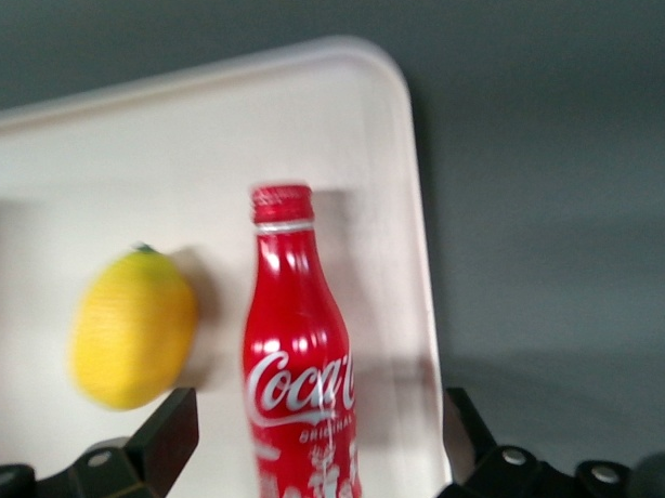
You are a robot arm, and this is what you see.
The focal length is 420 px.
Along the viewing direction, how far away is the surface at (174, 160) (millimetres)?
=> The surface at (174, 160) sits about 261 millimetres away.
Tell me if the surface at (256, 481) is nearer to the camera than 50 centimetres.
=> Yes.
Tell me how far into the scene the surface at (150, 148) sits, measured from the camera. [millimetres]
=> 265 millimetres from the camera.
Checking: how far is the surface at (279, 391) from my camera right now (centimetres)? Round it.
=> The surface at (279, 391) sits about 18 centimetres away.
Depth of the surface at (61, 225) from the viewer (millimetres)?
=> 282 millimetres, roughly.
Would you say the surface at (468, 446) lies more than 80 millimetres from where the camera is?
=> Yes.
